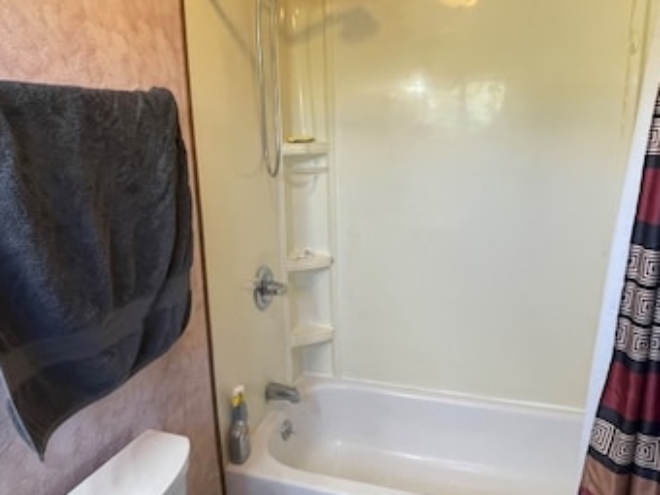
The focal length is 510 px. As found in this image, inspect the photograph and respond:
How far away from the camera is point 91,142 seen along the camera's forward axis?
3.36ft

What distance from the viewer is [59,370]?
96 centimetres

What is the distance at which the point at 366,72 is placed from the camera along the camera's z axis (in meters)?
2.05

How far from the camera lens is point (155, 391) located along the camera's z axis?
1.40 m

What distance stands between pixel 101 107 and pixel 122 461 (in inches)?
31.3

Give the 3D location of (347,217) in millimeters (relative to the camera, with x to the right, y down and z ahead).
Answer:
(76, -130, 2216)

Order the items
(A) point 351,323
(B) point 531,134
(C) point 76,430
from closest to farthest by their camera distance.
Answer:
(C) point 76,430 < (B) point 531,134 < (A) point 351,323

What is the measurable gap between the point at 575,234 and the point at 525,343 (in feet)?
1.55

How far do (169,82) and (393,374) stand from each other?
1.55m

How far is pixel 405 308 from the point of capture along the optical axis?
2217mm

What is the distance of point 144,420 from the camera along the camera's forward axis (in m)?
1.36

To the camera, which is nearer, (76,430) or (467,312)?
(76,430)

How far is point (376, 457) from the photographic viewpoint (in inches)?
89.8

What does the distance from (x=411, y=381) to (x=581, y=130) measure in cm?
123

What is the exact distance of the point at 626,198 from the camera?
3.99 ft

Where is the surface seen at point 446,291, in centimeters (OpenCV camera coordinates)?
(48, 18, 214)

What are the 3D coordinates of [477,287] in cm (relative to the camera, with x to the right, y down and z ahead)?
(60, 16, 209)

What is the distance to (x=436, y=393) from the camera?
2238mm

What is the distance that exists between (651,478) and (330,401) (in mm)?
1379

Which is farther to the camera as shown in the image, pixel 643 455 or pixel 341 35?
pixel 341 35

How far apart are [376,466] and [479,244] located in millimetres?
1056

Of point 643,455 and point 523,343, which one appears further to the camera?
point 523,343

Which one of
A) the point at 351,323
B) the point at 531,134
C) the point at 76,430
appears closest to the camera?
the point at 76,430
